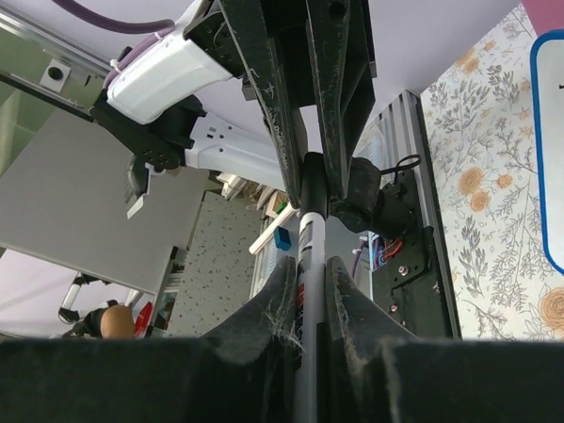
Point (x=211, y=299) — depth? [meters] 2.398 m
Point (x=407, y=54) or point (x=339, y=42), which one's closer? point (x=339, y=42)
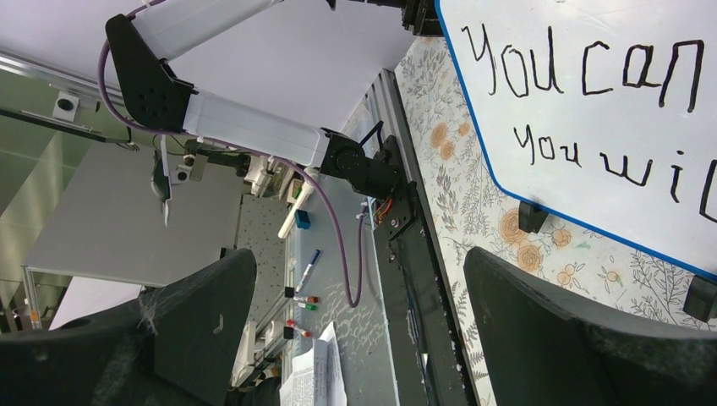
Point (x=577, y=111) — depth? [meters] 0.245 m
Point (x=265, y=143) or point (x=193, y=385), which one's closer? point (x=193, y=385)
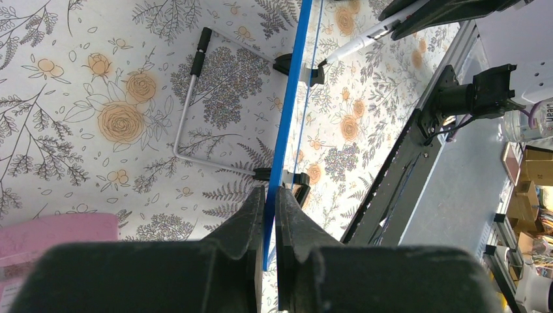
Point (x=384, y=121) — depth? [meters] 0.511 m
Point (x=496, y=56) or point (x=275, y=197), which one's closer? point (x=275, y=197)
